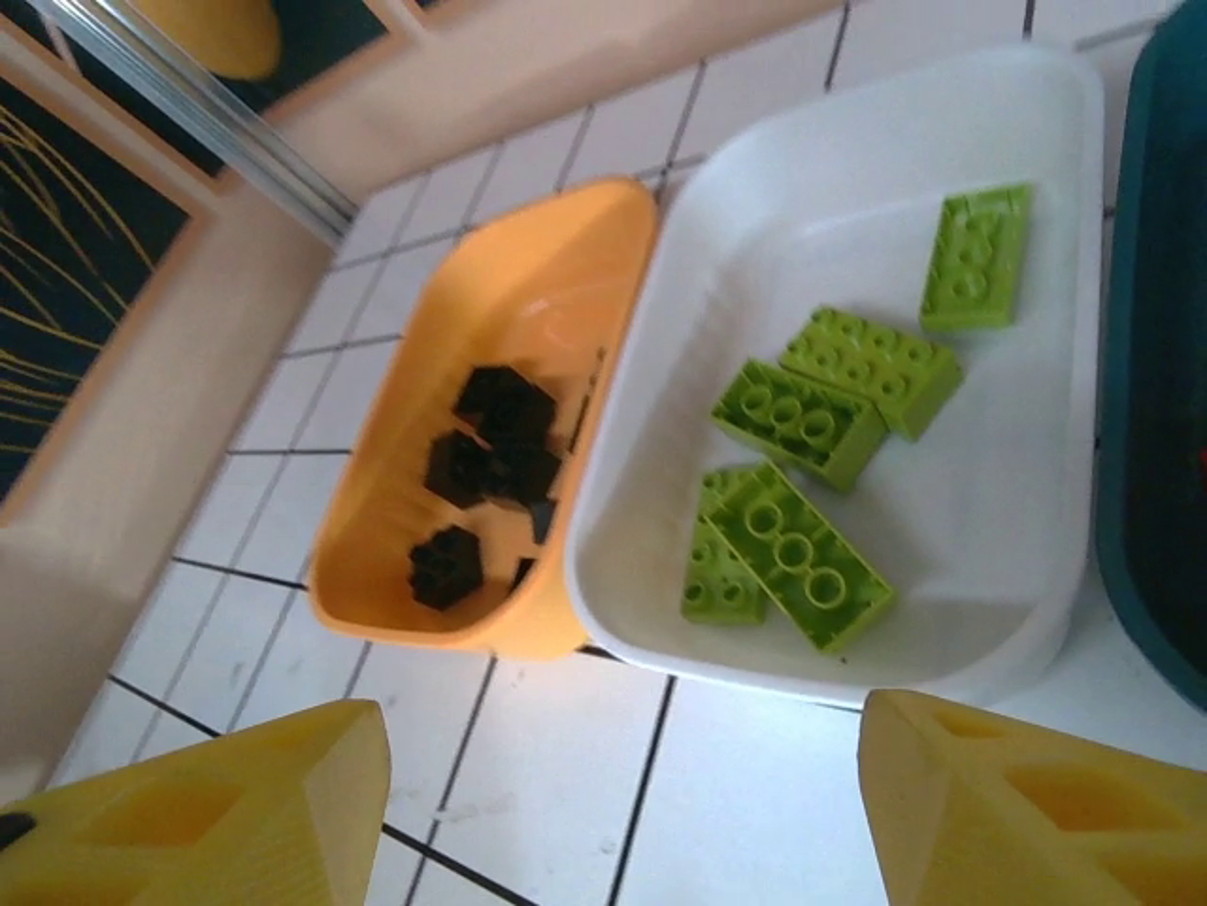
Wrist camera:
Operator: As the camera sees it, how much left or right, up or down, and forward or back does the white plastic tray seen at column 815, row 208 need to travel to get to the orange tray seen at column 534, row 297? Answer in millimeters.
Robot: 142 left, 18 down and 109 forward
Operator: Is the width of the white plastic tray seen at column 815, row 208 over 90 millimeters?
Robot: Yes
